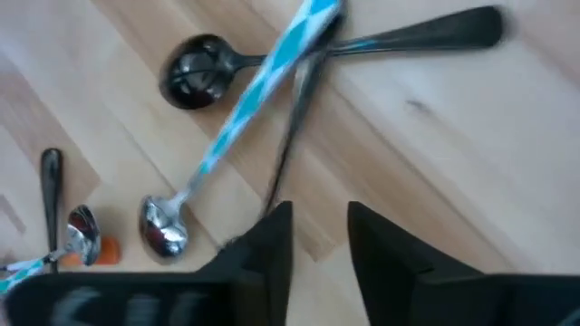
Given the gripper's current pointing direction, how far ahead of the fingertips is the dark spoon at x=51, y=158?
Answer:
11.6 centimeters
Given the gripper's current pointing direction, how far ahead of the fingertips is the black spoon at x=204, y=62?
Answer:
8.2 centimeters
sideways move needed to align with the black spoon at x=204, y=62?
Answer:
left 6.2 centimeters
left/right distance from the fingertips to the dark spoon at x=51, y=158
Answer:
left 19.9 centimeters
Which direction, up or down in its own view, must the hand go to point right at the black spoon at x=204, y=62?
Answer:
up
